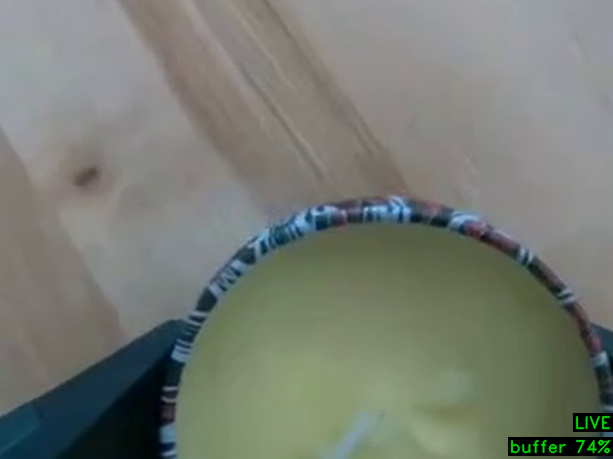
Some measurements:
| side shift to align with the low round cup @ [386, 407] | left: 2mm |
